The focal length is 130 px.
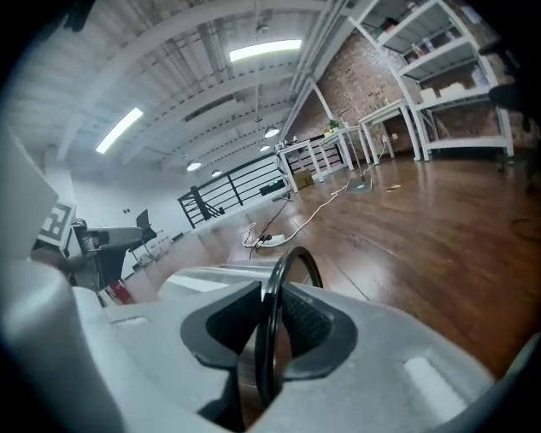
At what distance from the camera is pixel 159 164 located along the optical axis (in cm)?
374.0

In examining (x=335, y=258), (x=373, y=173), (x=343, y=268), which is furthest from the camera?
(x=373, y=173)

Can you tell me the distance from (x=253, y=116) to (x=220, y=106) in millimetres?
1701

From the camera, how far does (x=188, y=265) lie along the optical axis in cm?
99.0

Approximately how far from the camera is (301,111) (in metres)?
3.78

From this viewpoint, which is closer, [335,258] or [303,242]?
[335,258]

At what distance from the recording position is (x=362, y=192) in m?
0.87

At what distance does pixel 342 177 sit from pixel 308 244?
1687 mm

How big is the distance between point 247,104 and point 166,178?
12.604 ft

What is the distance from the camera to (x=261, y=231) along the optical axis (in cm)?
104.8

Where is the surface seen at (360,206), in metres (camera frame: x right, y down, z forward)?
(0.551, -0.064, 0.697)

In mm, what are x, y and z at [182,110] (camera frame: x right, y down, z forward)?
(-1997, -2410, 2099)

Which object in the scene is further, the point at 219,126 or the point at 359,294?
the point at 219,126

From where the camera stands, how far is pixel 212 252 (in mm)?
1050

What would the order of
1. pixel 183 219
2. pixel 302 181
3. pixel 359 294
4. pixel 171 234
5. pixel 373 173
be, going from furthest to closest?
pixel 183 219, pixel 171 234, pixel 302 181, pixel 373 173, pixel 359 294

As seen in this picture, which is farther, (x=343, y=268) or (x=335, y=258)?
(x=335, y=258)

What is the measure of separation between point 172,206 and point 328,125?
563.8 cm

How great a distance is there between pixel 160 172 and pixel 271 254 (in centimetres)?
536.0

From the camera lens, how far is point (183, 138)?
11.069 ft

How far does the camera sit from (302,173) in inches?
98.73

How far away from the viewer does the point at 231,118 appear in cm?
370.2

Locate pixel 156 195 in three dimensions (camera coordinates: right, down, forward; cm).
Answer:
(-368.1, -70.1, 336.3)

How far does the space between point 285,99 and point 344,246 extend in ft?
17.74
